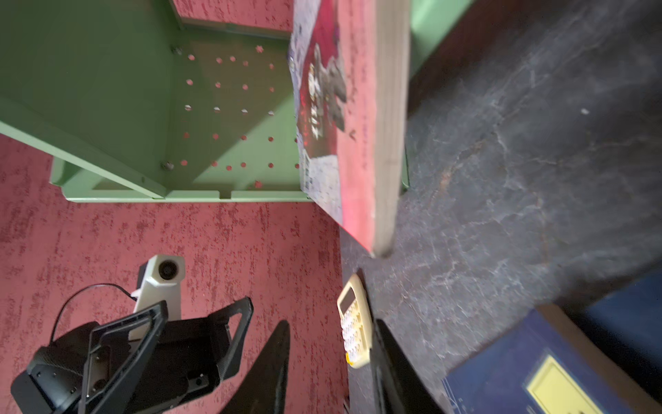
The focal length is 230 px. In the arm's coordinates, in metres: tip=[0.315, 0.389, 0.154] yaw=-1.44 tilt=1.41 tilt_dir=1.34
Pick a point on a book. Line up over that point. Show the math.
Book: at (348, 55)
Spot straight below the gripper: (551, 311)
Gap right in the picture ~ 0.006 m (measured in the arm's xy plane; from this camera angle, the point appears left of the landing spot)
Gap up in the picture ~ 0.100 m
Picture right, in the arm's axes = (cos(yaw), sin(yaw)) = (cos(-1.44), sin(-1.44)) = (0.130, -0.991)
Picture up, in the arm's axes = (-sin(yaw), cos(yaw)) = (0.991, 0.130)
Move = gap right * picture right + gap up * picture up = 0.006 * (0.130, -0.991) + 0.100 * (0.991, 0.130) = (0.100, 0.007) m
Goal = tip + move = (0.315, 0.389) + (0.100, 0.007) = (0.415, 0.396) m
Distance to move = sqrt(0.100**2 + 0.007**2) = 0.100 m
Already lined up (within 0.02 m)? 0.100 >= 0.02, so no
